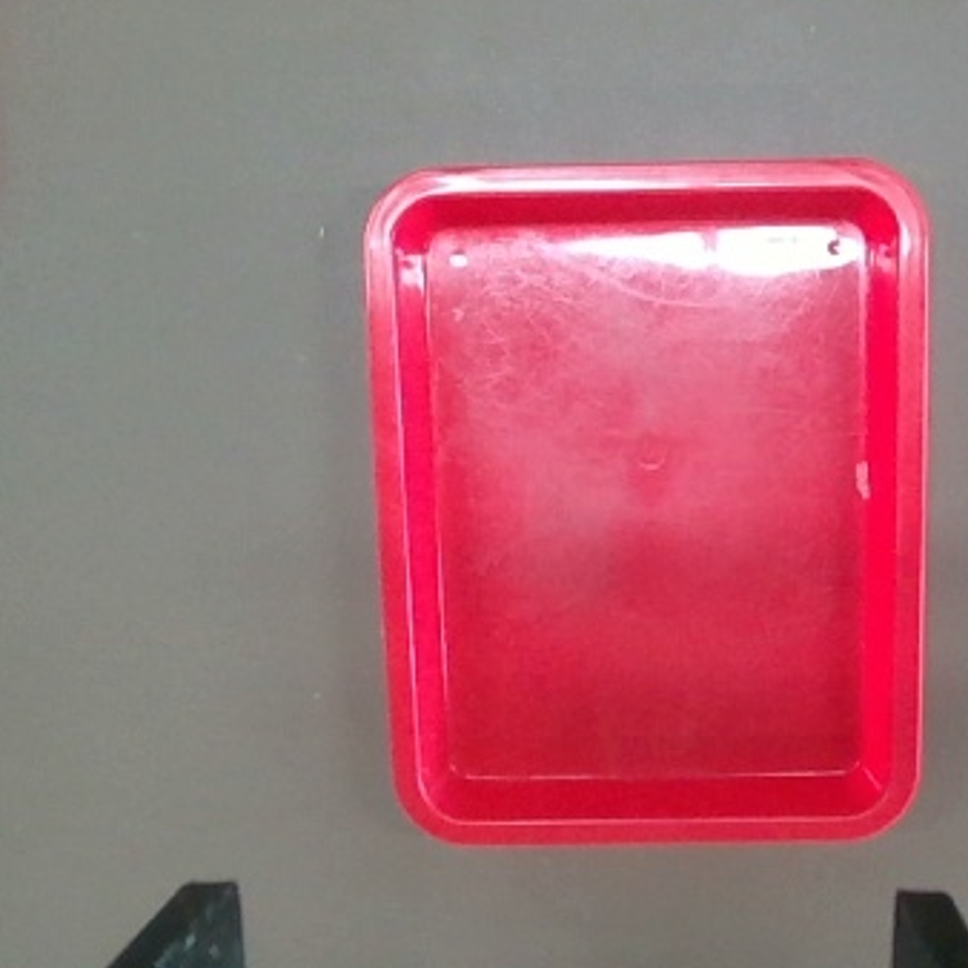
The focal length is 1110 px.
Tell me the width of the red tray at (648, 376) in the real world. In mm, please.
265

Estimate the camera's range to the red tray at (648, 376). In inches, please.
21.9

